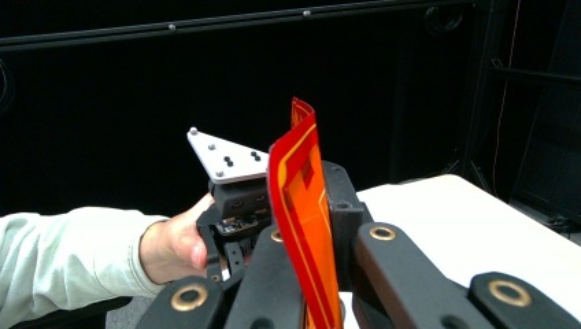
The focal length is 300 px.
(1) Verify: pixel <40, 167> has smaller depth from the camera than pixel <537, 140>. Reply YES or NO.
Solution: YES.
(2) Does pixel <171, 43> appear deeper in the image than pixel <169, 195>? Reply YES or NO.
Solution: NO.
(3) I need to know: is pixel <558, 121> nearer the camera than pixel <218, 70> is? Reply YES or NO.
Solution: NO.
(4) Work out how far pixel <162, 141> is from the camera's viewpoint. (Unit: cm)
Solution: 111.8 centimetres.
